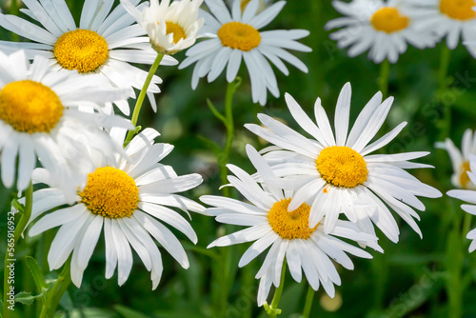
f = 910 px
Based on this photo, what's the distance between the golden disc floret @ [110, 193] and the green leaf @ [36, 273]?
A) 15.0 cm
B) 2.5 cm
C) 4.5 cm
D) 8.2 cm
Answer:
C) 4.5 cm
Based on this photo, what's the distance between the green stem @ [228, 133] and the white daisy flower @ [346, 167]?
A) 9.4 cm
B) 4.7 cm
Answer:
A) 9.4 cm
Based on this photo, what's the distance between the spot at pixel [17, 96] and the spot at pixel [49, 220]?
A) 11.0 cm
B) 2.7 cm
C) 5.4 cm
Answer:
C) 5.4 cm
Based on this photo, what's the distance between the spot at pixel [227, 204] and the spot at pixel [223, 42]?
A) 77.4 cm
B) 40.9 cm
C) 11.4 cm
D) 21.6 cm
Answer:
C) 11.4 cm
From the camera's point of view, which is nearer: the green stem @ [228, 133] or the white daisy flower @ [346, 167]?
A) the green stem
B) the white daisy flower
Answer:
B) the white daisy flower
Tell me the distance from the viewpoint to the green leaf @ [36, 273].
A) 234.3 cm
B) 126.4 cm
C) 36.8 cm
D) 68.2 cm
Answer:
C) 36.8 cm
